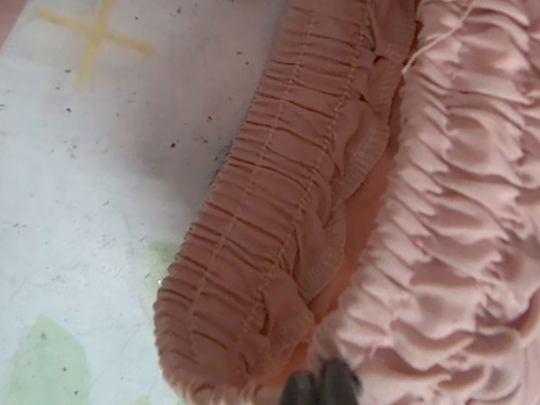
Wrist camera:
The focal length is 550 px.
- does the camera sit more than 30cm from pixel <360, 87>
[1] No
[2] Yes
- 1
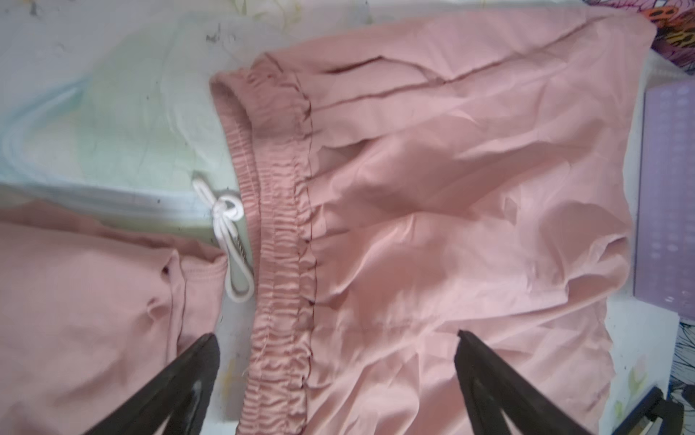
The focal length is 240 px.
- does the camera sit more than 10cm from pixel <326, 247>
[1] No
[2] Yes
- 2
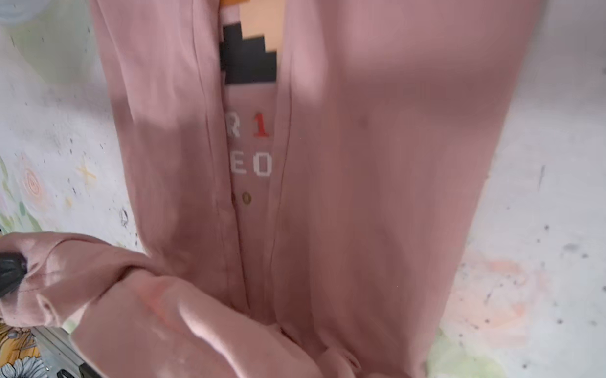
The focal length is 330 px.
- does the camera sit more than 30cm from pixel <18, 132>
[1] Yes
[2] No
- 1
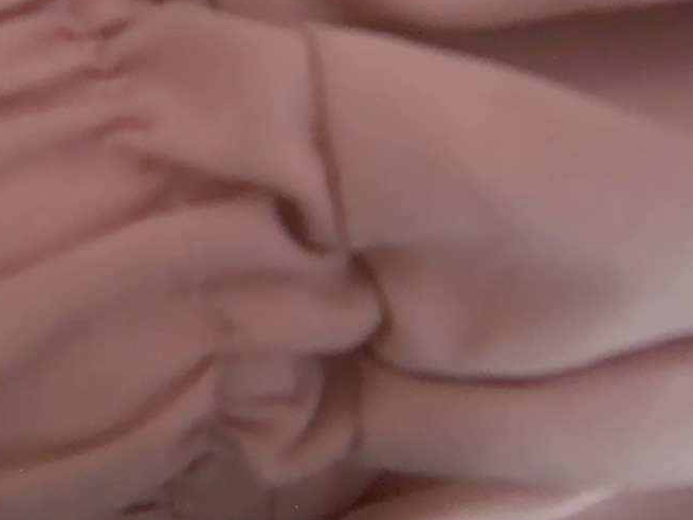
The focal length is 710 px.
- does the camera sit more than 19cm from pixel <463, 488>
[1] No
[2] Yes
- 1
